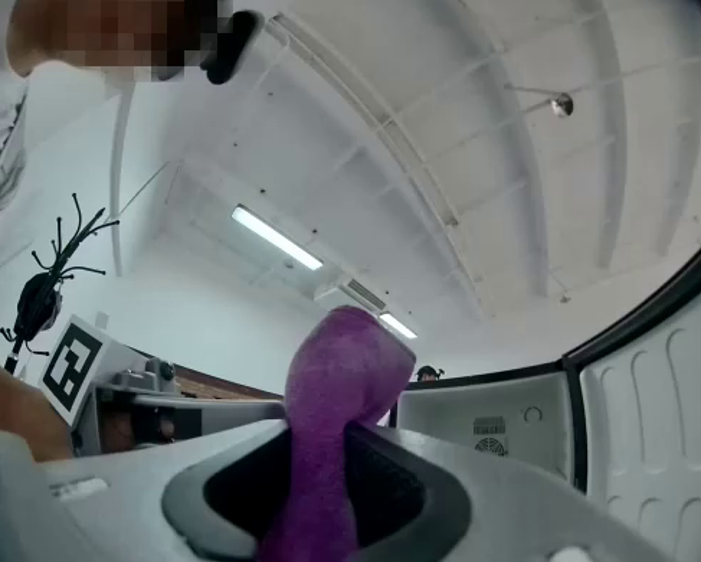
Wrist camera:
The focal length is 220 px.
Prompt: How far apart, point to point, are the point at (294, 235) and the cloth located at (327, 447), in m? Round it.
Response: 3.1

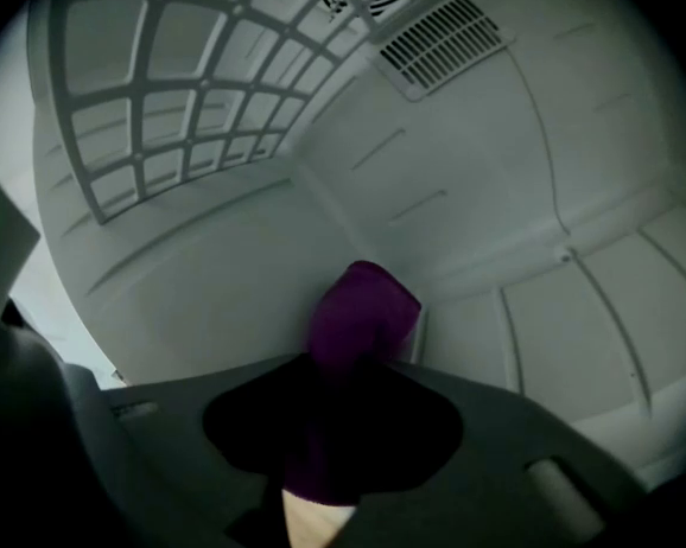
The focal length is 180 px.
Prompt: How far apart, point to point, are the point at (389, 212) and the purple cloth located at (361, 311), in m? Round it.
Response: 0.1

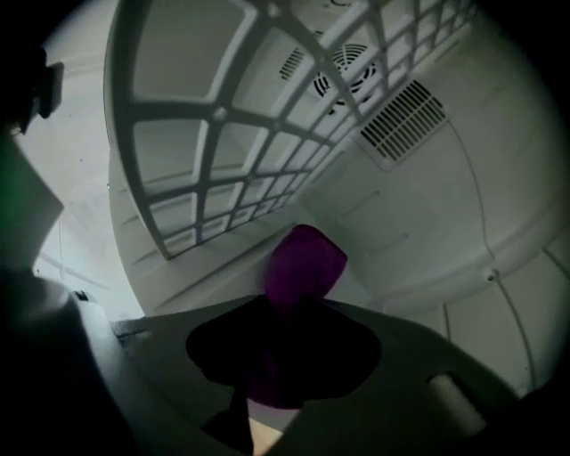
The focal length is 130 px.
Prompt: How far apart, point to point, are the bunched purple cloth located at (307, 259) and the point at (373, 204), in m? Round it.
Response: 0.1

